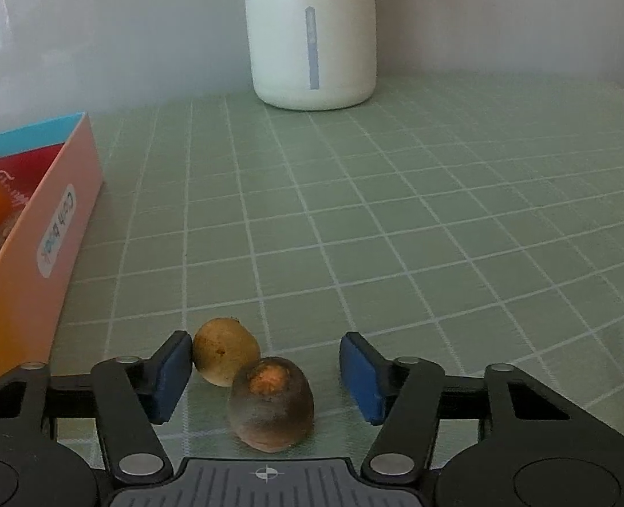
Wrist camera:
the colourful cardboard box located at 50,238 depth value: 19 cm
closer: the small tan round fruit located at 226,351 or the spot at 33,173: the small tan round fruit located at 226,351
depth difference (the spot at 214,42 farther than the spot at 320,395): 29 cm
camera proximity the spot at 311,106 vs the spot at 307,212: the spot at 307,212
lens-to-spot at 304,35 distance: 35 cm
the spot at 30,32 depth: 38 cm
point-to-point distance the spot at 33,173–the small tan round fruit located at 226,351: 26 cm
